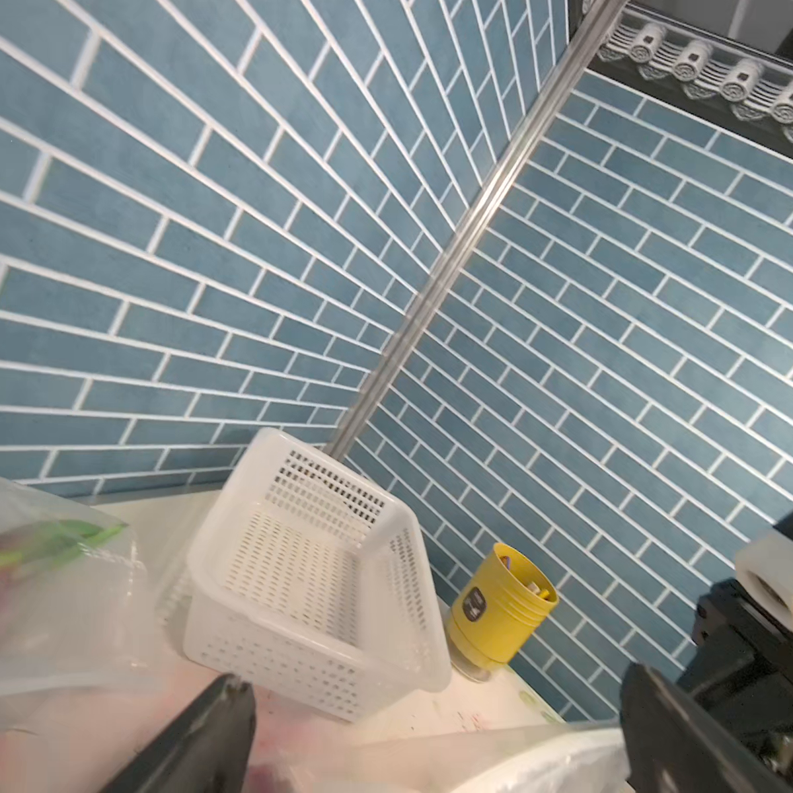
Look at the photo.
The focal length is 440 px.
(1) How far in the gripper's pointing direction does the white perforated plastic basket located at (333,645) lie beyond the fingertips?
Solution: 19.4 cm
(2) What lateral correction lines the TCP up with the white perforated plastic basket located at (333,645)?
Solution: 8.6 cm left
